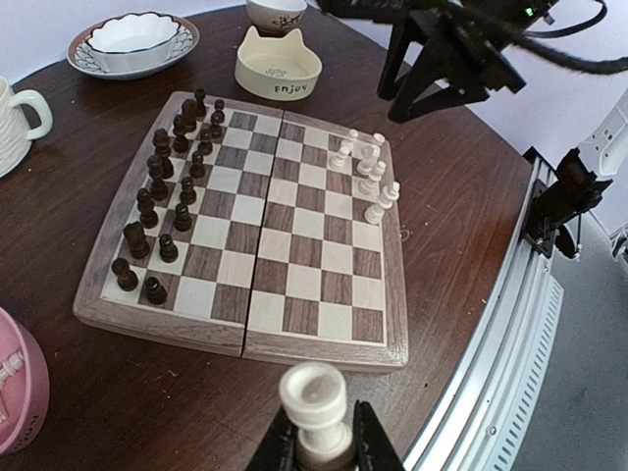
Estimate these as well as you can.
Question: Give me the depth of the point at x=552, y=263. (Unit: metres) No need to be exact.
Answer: 0.45 metres.

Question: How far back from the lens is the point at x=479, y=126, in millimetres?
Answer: 595 millimetres.

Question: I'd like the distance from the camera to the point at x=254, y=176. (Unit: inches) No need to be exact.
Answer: 13 inches.

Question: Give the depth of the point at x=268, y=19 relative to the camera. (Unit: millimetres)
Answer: 491 millimetres.

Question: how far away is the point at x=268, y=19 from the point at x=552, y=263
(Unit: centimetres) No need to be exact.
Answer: 64 centimetres.

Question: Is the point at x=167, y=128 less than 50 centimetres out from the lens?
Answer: Yes.

